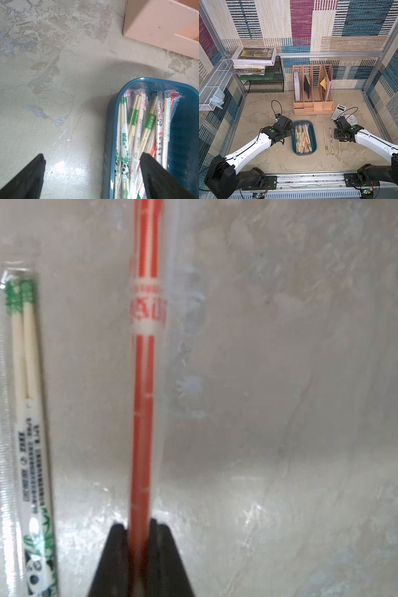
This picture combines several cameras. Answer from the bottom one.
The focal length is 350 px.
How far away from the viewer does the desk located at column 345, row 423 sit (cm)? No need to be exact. 16 centimeters.
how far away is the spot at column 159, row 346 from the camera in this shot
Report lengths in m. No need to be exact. 0.14 meters.
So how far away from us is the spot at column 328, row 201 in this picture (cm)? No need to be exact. 14 centimeters.
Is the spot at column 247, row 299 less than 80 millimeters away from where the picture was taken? Nope.
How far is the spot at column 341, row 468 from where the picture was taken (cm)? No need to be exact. 16 centimeters.
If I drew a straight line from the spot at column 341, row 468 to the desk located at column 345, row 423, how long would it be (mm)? 17 millimeters.
